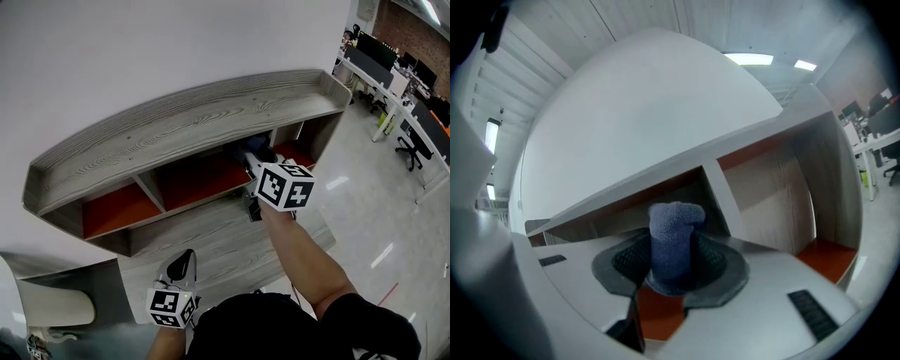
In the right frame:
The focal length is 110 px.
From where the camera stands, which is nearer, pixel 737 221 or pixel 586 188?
pixel 737 221

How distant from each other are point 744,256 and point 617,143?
1.061ft

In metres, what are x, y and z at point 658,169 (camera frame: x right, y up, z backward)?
(-0.012, 0.006, -0.082)

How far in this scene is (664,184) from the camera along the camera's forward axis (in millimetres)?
95

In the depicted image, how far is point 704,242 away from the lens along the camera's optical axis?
7.6 centimetres

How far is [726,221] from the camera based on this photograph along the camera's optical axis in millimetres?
67

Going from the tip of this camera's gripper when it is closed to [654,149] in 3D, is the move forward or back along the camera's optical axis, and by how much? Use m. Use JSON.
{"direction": "forward", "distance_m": 0.131}

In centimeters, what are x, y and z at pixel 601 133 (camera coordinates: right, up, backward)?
(-22.6, 13.5, -28.1)

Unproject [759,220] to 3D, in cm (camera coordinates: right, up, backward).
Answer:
(17.6, -8.7, -17.5)

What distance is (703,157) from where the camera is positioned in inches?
2.98

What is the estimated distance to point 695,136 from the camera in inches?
8.85

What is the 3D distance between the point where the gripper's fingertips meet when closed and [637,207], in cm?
14.3

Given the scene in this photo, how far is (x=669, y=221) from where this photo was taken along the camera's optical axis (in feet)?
0.27

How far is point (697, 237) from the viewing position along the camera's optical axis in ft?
0.28

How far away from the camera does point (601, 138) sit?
0.912ft

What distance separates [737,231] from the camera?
64 millimetres

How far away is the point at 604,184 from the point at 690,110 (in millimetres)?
293

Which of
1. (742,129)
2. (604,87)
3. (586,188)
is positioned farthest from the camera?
(604,87)

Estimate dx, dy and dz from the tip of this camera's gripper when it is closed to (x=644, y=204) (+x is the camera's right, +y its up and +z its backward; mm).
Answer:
(-58, -8, -118)

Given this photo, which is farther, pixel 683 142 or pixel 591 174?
pixel 591 174

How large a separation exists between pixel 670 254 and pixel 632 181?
7.2 centimetres

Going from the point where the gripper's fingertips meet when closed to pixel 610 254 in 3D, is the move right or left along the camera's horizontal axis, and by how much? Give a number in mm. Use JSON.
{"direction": "left", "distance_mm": 32}

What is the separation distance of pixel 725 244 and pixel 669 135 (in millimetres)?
230

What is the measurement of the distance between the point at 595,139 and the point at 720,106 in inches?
14.82

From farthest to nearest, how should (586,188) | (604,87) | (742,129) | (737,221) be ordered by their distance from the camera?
(604,87) → (586,188) → (742,129) → (737,221)

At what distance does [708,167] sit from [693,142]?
0.543ft
